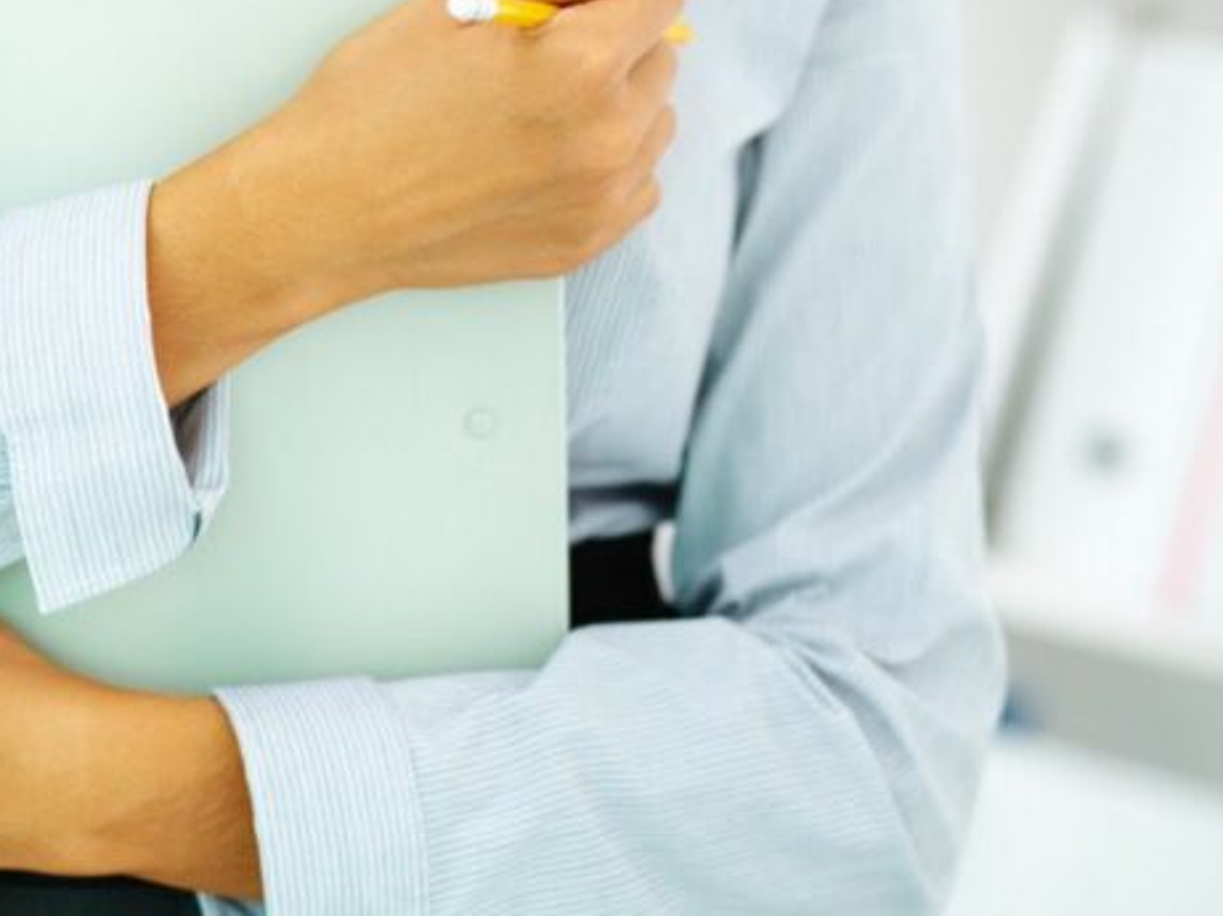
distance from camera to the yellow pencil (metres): 0.805
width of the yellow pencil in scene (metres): 0.006
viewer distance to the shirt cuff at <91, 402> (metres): 0.817
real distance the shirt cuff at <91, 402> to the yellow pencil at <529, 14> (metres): 0.142
